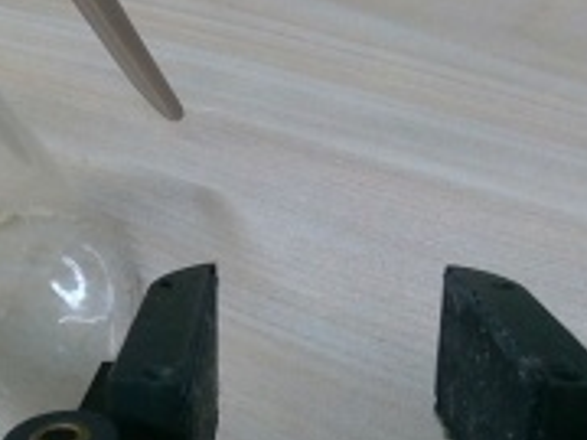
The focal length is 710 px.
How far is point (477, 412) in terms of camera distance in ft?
0.294

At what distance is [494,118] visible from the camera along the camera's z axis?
0.607ft

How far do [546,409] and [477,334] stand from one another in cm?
1.9

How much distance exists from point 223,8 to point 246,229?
81mm

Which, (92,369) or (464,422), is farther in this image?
(92,369)

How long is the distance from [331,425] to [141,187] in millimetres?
85

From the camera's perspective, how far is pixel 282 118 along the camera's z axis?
0.649 feet

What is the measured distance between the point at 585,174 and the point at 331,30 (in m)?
0.083

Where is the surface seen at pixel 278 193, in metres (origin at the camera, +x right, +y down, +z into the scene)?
(-0.004, -0.007, 0.185)

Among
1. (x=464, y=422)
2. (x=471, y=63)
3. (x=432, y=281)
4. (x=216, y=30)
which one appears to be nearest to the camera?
(x=464, y=422)

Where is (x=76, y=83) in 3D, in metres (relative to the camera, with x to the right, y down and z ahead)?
(-0.067, -0.042, 0.220)

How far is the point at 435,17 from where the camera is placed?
206 mm

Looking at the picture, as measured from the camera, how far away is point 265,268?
17.4 centimetres

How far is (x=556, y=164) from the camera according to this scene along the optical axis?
0.575 ft

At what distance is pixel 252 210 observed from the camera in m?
0.184

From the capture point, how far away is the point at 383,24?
20.9cm

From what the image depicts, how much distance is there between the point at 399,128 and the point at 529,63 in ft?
0.127

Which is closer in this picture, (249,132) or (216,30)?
(249,132)

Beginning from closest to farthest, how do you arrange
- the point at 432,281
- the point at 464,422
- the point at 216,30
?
the point at 464,422 → the point at 432,281 → the point at 216,30

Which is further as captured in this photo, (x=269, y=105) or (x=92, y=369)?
(x=269, y=105)

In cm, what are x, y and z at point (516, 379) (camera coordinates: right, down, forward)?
(2.4, 1.8, 7.7)

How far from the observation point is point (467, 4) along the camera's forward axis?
0.677 ft

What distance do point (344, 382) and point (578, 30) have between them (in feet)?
0.375
